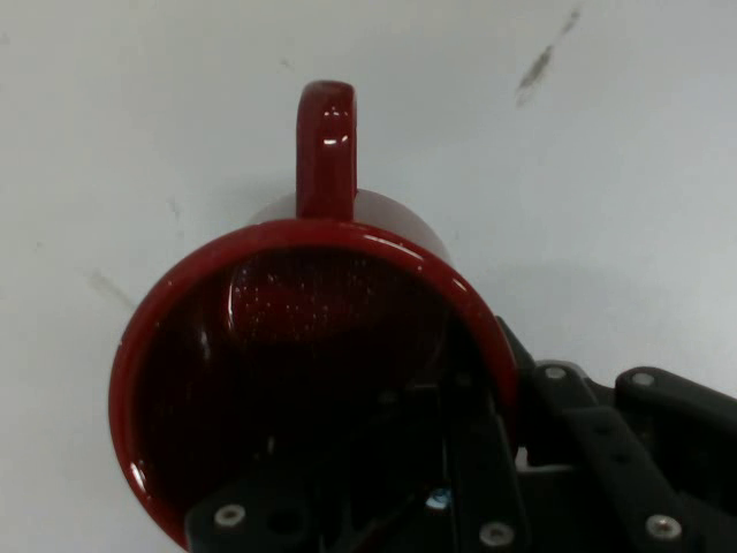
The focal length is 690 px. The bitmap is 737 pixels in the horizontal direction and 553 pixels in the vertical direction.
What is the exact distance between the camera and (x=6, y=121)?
34.5 centimetres

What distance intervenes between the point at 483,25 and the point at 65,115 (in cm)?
20.2

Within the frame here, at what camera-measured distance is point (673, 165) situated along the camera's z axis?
291 mm

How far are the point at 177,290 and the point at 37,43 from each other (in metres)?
0.257

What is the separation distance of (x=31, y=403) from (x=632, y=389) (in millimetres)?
282

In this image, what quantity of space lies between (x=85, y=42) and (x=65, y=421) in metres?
0.182

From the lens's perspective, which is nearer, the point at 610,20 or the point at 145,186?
the point at 610,20

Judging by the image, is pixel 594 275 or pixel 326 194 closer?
pixel 326 194

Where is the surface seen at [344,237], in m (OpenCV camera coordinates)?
(-0.005, -0.008, 0.147)

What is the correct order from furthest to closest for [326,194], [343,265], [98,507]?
1. [98,507]
2. [343,265]
3. [326,194]

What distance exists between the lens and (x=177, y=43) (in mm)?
334

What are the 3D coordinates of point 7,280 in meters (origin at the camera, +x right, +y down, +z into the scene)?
(-0.173, 0.002, 0.337)

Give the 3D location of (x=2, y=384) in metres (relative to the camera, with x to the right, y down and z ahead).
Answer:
(-0.173, 0.051, 0.332)

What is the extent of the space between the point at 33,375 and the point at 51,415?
2.1 centimetres

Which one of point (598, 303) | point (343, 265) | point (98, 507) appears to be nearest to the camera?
point (343, 265)

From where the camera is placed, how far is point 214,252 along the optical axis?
14.9cm

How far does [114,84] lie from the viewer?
0.337 meters

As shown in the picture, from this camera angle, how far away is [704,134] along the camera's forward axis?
0.290 metres

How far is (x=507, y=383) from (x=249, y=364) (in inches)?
3.86

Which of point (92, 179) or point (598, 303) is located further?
point (92, 179)

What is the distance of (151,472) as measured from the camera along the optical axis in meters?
0.171

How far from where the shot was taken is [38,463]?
325 mm

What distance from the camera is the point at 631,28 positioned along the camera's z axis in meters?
0.299
